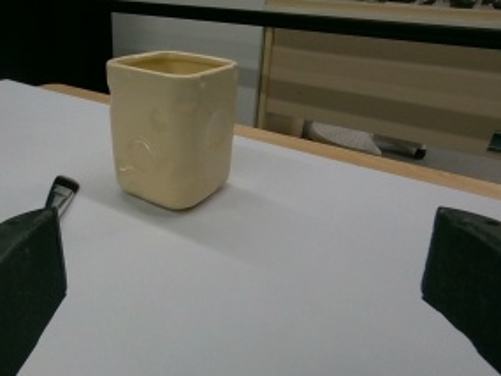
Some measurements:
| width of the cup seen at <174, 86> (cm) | 9.6 |
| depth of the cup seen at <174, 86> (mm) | 253 |
